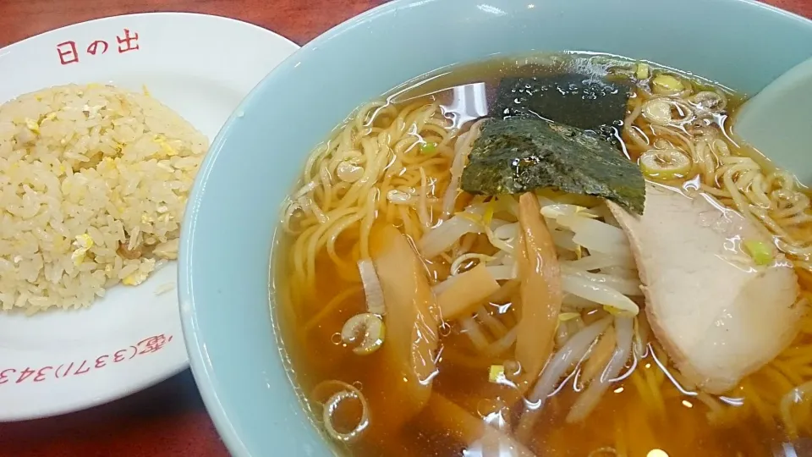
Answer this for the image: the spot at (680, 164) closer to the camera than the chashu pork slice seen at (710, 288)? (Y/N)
N
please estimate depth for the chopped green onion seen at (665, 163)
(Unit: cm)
around 29.0 centimeters
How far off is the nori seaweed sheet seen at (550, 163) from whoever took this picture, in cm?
around 25.0 centimeters
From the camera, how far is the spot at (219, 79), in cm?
around 39.6 centimeters
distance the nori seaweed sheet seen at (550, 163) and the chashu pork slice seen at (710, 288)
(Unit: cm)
around 5.8 centimeters
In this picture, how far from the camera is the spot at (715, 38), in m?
around 0.296 meters
